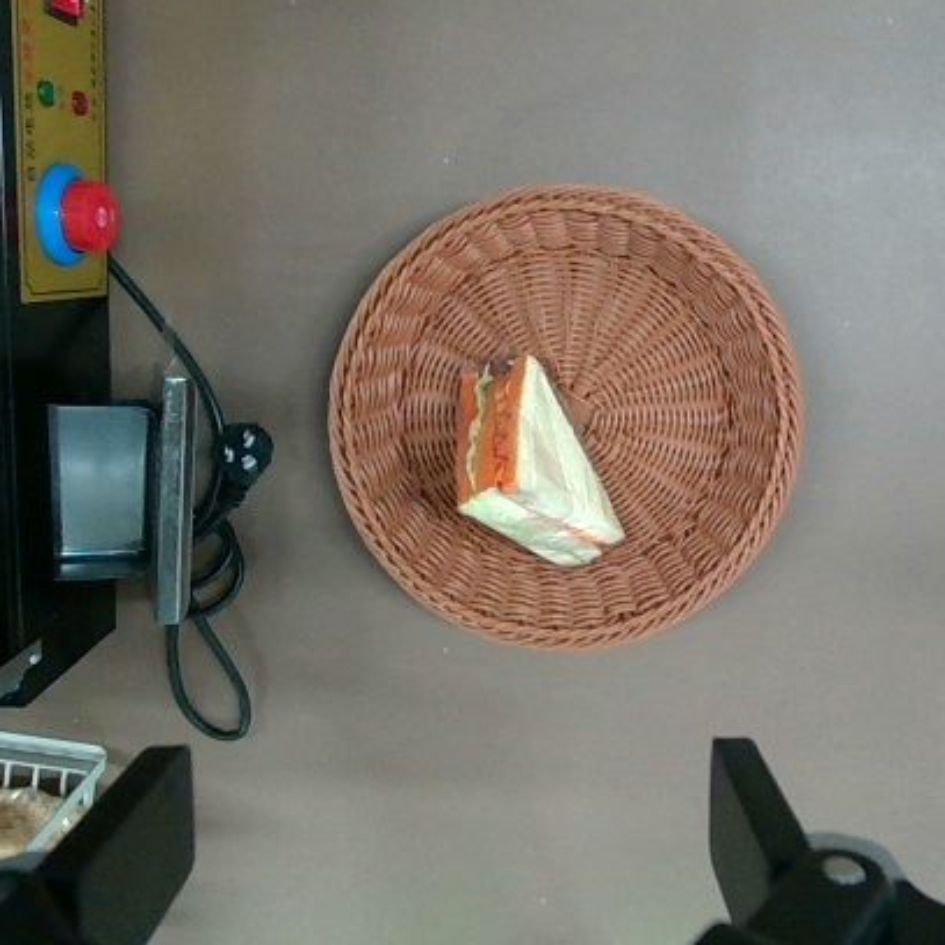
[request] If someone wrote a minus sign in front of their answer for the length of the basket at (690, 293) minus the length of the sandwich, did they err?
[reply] yes
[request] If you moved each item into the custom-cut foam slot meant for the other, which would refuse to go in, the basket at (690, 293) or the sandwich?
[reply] the basket
